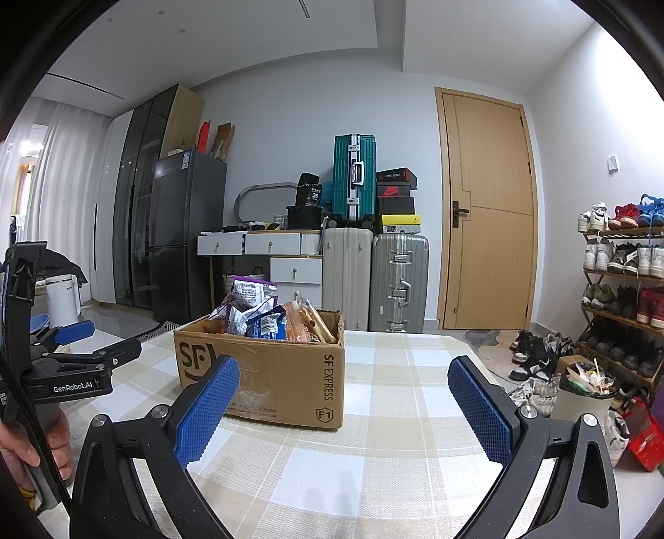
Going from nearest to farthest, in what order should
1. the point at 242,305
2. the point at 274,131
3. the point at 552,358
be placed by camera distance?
1. the point at 242,305
2. the point at 552,358
3. the point at 274,131

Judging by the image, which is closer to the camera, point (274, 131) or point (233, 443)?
point (233, 443)

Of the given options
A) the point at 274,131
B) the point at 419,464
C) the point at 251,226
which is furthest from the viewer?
the point at 274,131

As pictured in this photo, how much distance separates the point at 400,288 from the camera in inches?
61.67

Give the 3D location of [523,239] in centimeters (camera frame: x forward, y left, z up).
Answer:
(194.8, -169.4, 45.9)

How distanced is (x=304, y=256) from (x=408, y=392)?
1.399 m

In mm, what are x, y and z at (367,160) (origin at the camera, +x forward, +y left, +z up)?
(1559, -155, 856)

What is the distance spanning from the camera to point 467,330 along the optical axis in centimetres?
205.7

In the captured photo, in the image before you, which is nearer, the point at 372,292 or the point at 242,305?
the point at 242,305

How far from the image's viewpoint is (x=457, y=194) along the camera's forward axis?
196.0cm

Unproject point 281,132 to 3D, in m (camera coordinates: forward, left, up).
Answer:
(2.013, 0.585, 1.460)

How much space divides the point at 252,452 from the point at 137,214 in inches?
105.70

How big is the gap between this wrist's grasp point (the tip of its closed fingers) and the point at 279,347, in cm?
13.1

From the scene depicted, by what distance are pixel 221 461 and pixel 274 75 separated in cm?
306.4

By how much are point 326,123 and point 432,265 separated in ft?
5.216

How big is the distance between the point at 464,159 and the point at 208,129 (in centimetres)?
243.6

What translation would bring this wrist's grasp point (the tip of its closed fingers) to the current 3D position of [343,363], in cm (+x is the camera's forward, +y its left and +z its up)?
(11.6, 0.1, -3.8)

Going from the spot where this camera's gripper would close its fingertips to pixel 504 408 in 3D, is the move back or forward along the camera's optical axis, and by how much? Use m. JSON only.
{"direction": "back", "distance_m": 0.062}

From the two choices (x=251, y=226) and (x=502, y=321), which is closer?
(x=251, y=226)

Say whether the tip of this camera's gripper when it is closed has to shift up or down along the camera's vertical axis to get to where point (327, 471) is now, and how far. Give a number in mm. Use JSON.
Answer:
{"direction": "down", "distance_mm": 134}

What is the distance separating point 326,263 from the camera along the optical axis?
1616 mm

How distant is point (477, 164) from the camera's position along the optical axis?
1905mm

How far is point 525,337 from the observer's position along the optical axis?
1.504 meters

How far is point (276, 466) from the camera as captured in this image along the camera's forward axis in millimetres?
192

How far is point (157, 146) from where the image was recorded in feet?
5.577

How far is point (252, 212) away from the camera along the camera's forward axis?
2.088 m

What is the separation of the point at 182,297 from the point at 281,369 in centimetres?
196.2
